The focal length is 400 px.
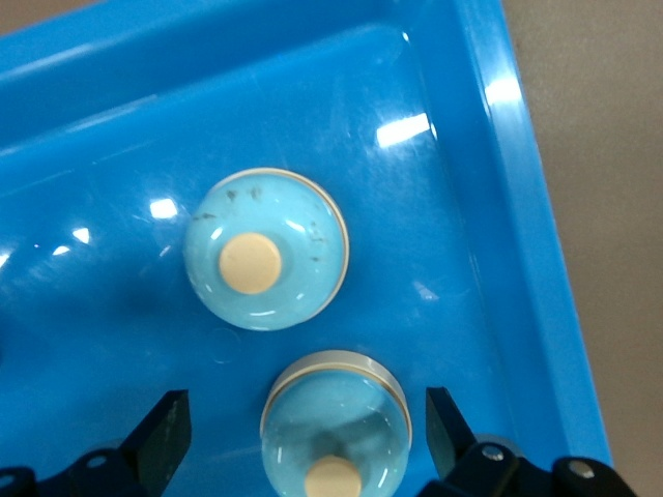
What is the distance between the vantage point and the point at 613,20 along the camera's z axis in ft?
0.53

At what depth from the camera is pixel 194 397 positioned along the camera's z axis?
0.18 m

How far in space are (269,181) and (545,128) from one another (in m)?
0.12

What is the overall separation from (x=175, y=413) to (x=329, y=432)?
2.17 inches

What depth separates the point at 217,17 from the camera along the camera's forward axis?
0.443 feet

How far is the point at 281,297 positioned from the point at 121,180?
0.304 ft

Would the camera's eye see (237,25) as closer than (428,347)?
Yes

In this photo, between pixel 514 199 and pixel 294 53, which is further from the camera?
pixel 294 53

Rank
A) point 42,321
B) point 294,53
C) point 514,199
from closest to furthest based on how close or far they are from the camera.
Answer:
point 514,199
point 294,53
point 42,321

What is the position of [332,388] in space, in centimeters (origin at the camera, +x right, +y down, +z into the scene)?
(-0.1, 5.4, 15.5)

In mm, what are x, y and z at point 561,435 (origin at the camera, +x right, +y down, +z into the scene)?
(86, 70, 150)

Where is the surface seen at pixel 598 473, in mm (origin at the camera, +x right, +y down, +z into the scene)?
(61, 52, 92)

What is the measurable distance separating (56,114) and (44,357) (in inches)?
4.32

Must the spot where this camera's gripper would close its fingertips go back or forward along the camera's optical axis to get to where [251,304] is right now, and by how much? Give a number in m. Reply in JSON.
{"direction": "back", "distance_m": 0.025}

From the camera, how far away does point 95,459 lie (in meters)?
0.10

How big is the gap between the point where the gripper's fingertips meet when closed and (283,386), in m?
0.01

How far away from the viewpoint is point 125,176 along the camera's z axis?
17.1 centimetres

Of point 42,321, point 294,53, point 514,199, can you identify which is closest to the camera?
point 514,199

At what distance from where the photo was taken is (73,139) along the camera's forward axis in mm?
169

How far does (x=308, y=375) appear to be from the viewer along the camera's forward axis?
16.4 cm

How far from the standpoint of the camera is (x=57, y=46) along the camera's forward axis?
133mm

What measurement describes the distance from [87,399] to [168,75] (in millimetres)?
151

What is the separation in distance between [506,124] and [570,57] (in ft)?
0.20

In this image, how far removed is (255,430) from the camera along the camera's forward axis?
186 mm

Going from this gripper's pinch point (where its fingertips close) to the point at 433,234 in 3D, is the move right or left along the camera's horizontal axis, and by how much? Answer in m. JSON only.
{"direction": "right", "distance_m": 0.053}

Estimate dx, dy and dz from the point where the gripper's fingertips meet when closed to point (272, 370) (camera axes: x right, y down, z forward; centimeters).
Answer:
(-1.7, -0.5, 1.8)
